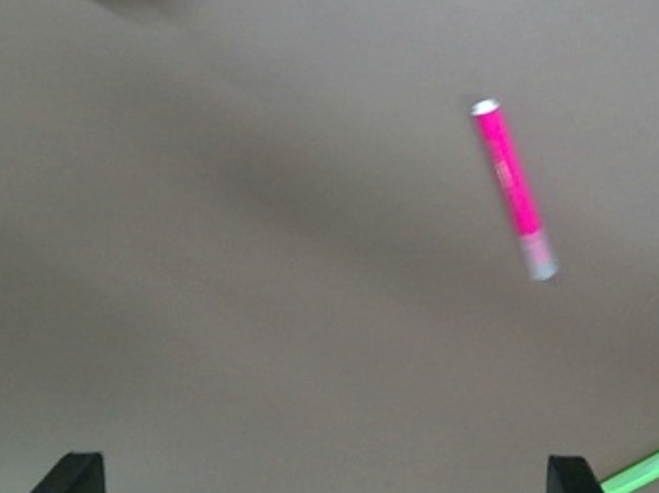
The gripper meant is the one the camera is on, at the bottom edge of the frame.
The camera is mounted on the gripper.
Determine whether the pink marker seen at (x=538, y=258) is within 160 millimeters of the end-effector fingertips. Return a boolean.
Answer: False
